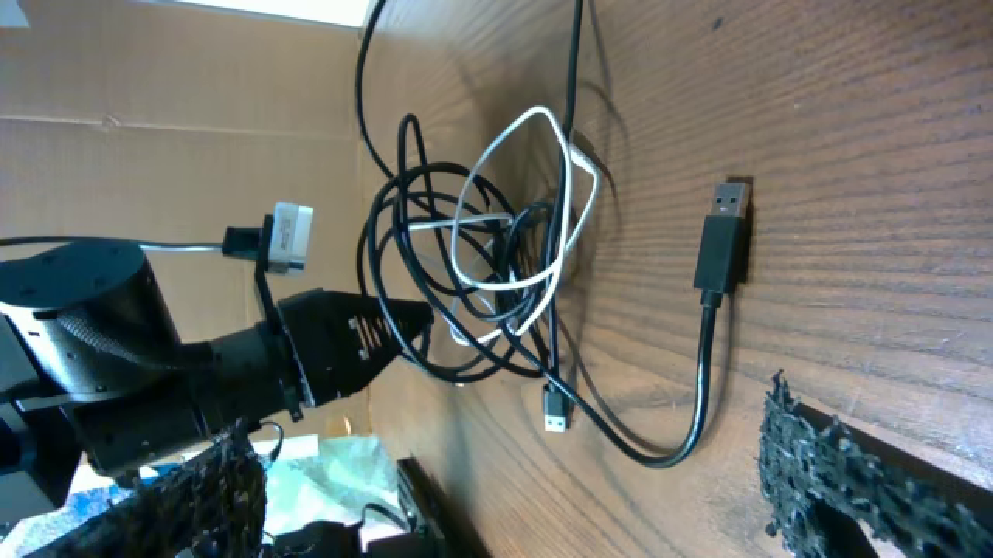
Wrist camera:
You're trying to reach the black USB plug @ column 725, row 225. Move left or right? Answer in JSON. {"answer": "right"}
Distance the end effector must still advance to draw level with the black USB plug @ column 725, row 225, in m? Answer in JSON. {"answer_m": 0.094}
